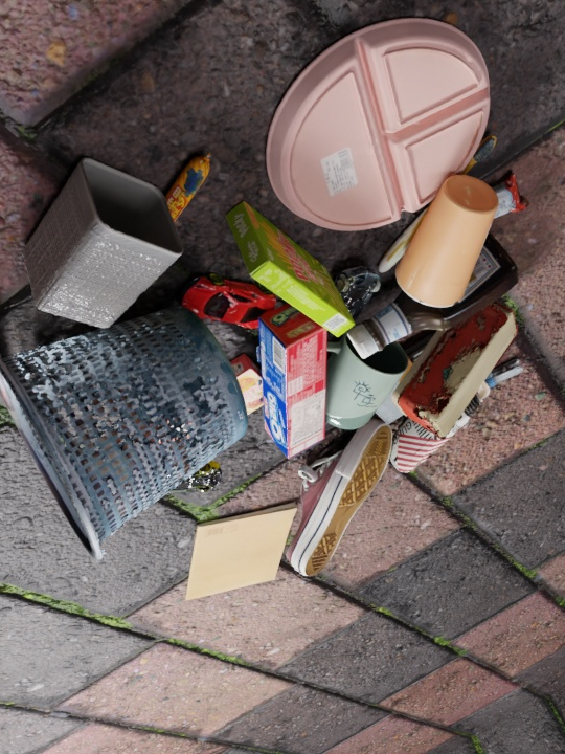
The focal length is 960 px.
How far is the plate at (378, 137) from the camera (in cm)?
90.3
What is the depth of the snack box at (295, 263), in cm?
95.4
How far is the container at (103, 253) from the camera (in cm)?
84.1
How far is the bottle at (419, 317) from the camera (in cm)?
106.8
